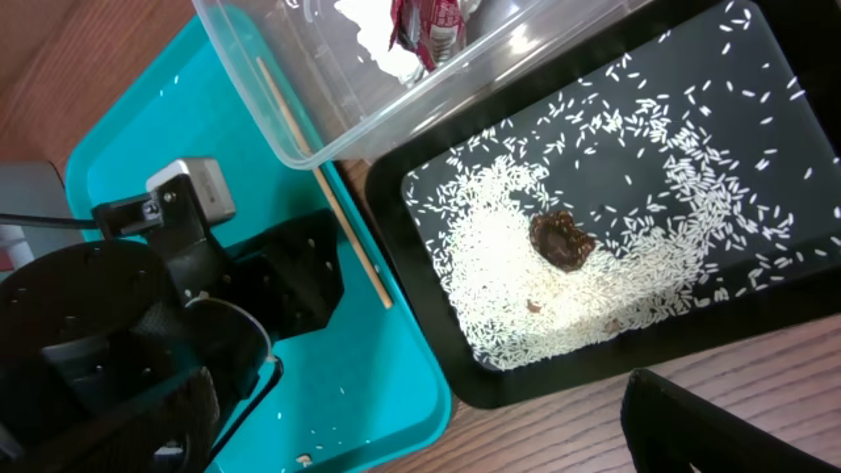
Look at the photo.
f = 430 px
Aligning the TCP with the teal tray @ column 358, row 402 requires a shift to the left.
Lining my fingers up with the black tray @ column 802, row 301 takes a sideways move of 214 mm to the right.
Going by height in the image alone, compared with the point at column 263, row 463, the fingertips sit higher.
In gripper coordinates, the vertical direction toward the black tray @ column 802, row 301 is down.
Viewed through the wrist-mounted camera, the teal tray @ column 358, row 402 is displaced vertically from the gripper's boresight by 212 mm down.
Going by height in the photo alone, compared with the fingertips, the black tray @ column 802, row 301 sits higher.
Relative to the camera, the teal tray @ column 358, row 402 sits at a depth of 366 mm.
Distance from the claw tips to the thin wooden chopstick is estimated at 261 mm.
